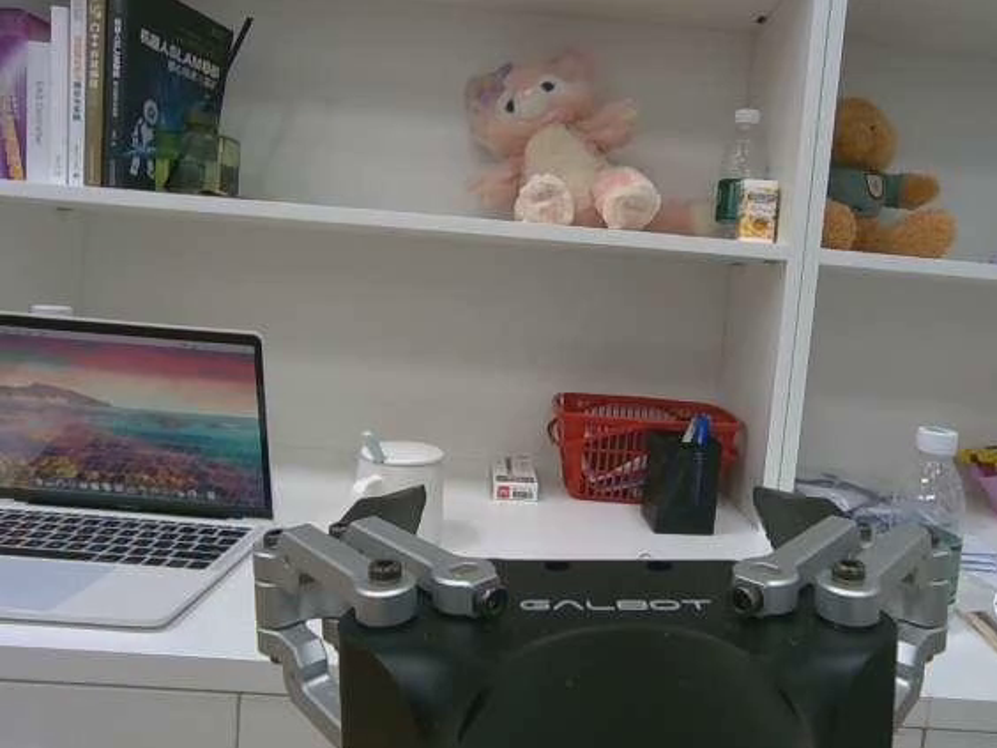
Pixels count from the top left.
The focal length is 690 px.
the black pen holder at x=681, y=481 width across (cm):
8.5
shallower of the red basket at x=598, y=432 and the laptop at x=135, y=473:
laptop
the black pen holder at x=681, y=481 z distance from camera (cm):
80.2
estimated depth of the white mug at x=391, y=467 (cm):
66.6
